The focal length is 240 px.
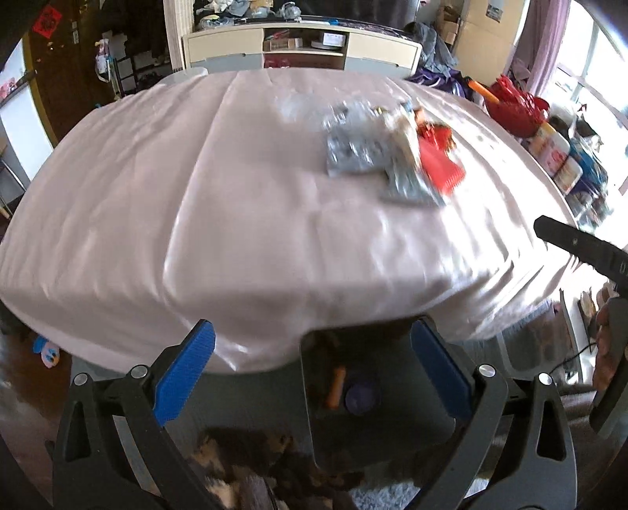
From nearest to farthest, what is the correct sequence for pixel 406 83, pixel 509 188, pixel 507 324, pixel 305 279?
pixel 305 279
pixel 509 188
pixel 507 324
pixel 406 83

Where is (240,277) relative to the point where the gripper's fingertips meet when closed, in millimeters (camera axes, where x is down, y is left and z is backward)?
(-19, 49, -24)

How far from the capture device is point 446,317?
30.1cm

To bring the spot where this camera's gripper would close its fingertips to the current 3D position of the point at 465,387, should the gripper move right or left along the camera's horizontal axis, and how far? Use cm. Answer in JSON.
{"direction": "right", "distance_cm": 4.9}

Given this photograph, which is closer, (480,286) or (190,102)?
(480,286)

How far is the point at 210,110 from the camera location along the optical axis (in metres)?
0.282

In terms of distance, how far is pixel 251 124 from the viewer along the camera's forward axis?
0.260 meters

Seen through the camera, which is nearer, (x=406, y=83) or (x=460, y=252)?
(x=460, y=252)

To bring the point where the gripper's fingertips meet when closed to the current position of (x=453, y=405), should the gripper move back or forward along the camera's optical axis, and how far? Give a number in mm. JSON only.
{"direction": "back", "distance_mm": 70}

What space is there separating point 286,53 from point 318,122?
142.8 centimetres

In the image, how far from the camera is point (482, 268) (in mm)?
180

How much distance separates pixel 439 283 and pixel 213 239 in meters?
0.180

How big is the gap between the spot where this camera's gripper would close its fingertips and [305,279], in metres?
0.034

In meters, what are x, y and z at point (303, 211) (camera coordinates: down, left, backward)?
(-0.032, 0.008, -0.188)

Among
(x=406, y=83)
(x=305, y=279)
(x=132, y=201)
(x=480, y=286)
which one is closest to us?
(x=305, y=279)

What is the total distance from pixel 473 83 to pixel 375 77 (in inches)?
9.90

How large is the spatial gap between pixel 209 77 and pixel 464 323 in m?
0.676

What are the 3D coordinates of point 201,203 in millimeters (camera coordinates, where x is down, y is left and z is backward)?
(-41, 94, -183)

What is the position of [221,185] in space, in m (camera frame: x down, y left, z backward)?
(-0.059, 0.082, -0.196)

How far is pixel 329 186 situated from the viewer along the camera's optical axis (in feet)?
0.679

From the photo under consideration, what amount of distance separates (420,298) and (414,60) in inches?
65.96

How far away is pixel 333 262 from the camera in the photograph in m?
0.166

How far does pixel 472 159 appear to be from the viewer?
278mm

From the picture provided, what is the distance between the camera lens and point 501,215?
21.7 cm

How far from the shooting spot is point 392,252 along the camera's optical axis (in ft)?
0.574

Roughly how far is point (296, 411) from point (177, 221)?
41.3cm

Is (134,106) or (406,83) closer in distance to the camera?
(134,106)
